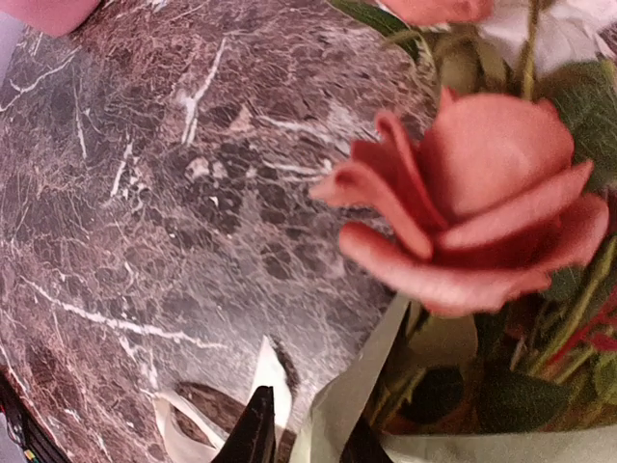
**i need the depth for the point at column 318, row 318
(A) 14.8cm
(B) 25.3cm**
(A) 14.8cm

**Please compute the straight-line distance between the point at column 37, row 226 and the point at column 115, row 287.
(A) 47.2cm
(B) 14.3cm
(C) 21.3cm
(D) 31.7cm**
(B) 14.3cm

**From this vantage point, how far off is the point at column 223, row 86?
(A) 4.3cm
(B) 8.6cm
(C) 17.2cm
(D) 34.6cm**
(C) 17.2cm

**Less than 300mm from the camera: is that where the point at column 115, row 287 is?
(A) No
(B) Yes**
(B) Yes

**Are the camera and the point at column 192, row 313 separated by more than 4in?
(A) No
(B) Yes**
(B) Yes

